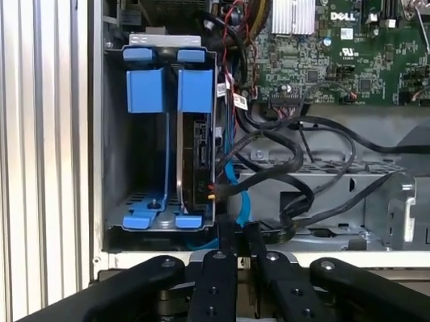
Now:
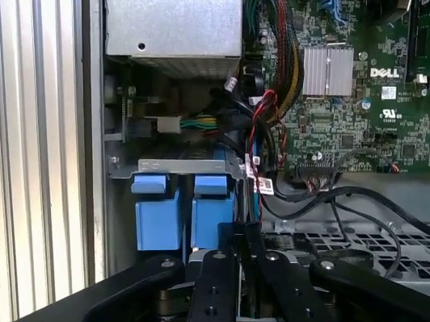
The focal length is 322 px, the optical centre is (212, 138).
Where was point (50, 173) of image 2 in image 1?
[45, 107]
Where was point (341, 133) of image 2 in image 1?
[307, 69]
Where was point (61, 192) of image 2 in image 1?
[55, 125]
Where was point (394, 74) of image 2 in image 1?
[351, 18]
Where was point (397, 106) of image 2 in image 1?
[354, 45]
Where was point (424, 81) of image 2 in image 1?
[375, 19]
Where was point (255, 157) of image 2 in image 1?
[230, 75]
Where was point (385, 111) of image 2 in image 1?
[344, 50]
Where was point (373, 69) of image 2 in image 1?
[332, 13]
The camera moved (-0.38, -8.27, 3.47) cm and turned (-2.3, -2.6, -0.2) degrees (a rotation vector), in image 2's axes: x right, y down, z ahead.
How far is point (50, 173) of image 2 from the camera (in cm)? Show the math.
In image 1: (45, 107)
Lens distortion: small
Without the rotation = (45, 107) rotated by (2.3, 2.6, 0.2) degrees = (63, 94)
Parallax in y = 94 - 173 = -79 px
Pixels from centre = 94 - 138 = -44 px
Depth = (focal length * move down - pixels from centre * move ahead) / parallax = (322 * (-8.27) - (-44) * 3.47) / (-79) = (-2662.94 - (-152.68)) / (-79) = -2510.26 / (-79) = 31.8 cm
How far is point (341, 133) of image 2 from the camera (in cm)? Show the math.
In image 1: (307, 69)
Lens distortion: small
Without the rotation = (307, 69) rotated by (2.3, 2.6, 0.2) degrees = (324, 55)
Parallax in y = 55 - 133 = -78 px
Pixels from centre = 55 - 138 = -83 px
Depth = (focal length * move down - pixels from centre * move ahead) / parallax = (322 * (-8.27) - (-83) * 3.47) / (-78) = (-2662.94 - (-288.01)) / (-78) = -2374.93 / (-78) = 30.4 cm
